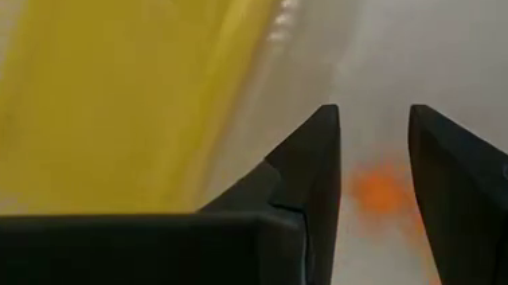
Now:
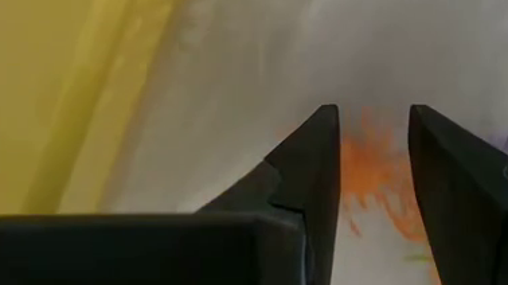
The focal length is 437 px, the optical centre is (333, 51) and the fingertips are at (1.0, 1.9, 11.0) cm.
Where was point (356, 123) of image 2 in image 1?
[380, 154]
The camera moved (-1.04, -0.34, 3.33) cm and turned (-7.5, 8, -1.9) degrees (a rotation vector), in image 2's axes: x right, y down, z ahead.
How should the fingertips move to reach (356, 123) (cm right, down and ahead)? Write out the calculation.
Match in image 1: (380, 154)
Lens distortion: small
Corrected for the turn = (380, 154) rotated by (7.5, -8, 1.9) degrees = (316, 95)
Disparity in x = 316 - 356 = -40 px
Pixels from centre = 316 - 333 = -17 px
Depth = (focal length · move right - pixels from centre · move ahead) / disparity = (437 · (-1.04) - (-17) · 3.33) / (-40) = (-454.48 - (-56.61)) / (-40) = -397.87 / (-40) = 9.9 cm
Right of the camera = (x - centre x) · depth / focal length = (356 - 333) · 9.9 / 437 = 0.5 cm
Down from the camera = (y - centre y) · depth / focal length = (123 - 51) · 9.9 / 437 = 1.6 cm
Offset = (right, down, depth) - fingertips = (0.5, 1.6, 9.9) - (1.0, 1.9, 11.0) = (-0.5, -0.3, -1.1) cm
If I closed now, would that point be between the fingertips? yes
